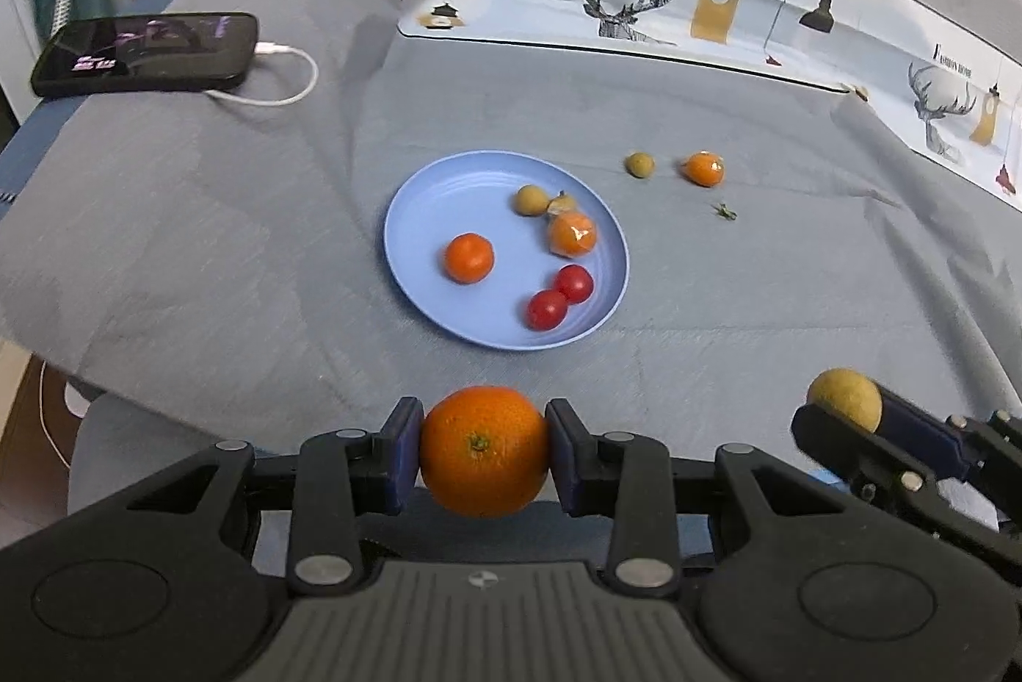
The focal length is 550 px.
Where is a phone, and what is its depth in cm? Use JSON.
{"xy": [153, 51], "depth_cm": 28.9}
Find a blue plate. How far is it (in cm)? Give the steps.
Pixel: (459, 193)
Endpoints: (385, 250), (627, 250)
Apparent span = 627 - 385 = 242 px
Real span ~ 19.7 cm
Depth = focal length * real span / apparent span = 550 * 19.7 / 242 = 44.8 cm
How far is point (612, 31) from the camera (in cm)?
66.9
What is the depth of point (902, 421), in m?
0.14
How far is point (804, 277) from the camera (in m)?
0.49
